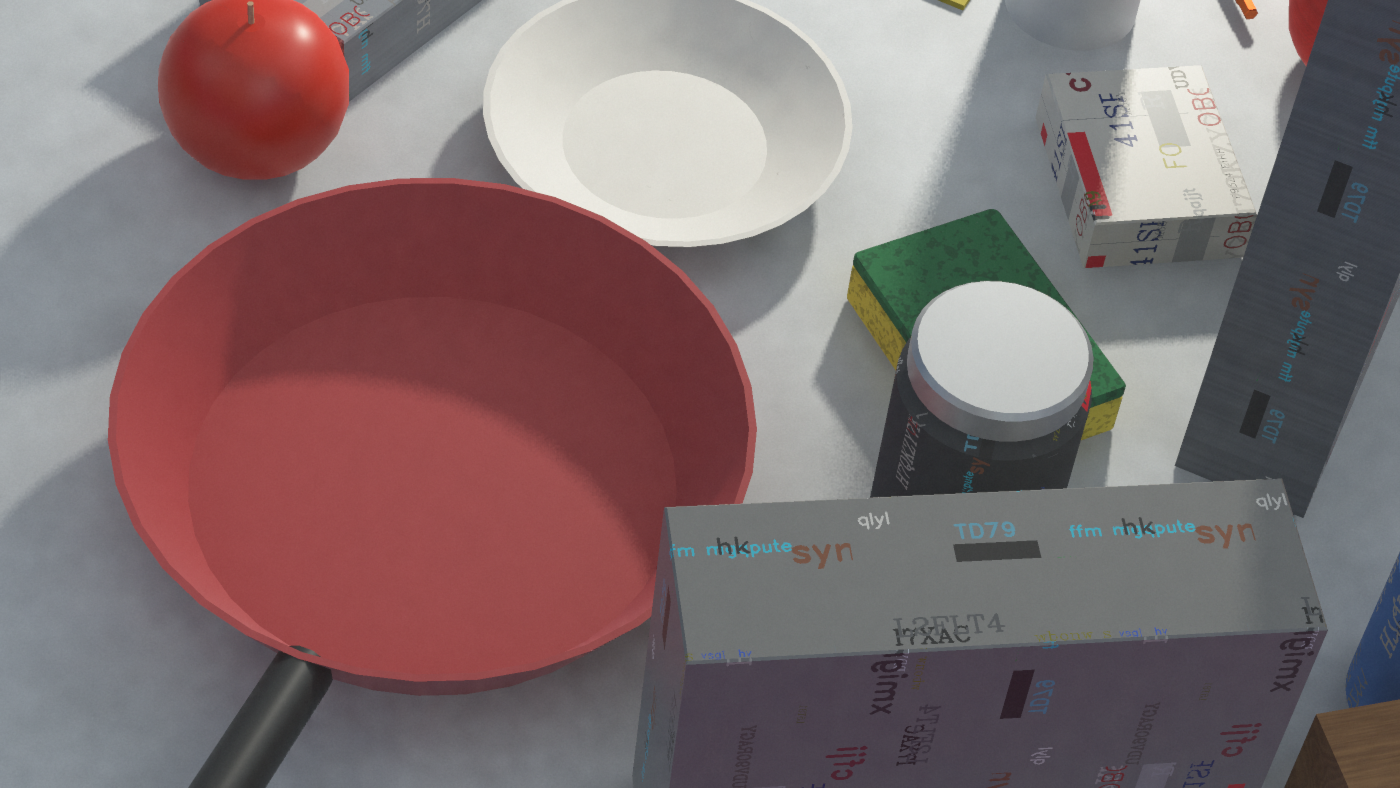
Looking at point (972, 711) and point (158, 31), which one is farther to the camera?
point (158, 31)

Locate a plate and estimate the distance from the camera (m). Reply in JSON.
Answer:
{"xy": [669, 115], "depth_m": 1.279}

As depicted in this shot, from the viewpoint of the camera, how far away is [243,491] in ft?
3.721

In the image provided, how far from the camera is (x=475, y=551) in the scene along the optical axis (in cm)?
112.5

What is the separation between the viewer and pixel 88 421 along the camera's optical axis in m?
1.155

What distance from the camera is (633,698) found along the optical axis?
1.094m

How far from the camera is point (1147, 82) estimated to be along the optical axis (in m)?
1.281

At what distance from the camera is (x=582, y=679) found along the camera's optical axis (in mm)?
1097

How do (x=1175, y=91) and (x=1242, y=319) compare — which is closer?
(x=1242, y=319)

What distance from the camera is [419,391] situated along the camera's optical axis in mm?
1172

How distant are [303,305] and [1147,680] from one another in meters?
0.401

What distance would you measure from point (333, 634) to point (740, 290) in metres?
0.237

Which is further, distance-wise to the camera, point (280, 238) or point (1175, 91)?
point (1175, 91)

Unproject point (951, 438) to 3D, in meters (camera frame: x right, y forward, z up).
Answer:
(0.087, 1.034, -0.015)

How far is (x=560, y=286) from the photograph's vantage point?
1195mm

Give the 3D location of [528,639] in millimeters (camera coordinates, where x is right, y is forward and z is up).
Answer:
(-63, 1102, -90)

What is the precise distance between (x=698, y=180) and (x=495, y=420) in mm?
156

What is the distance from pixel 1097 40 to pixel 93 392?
47.0cm
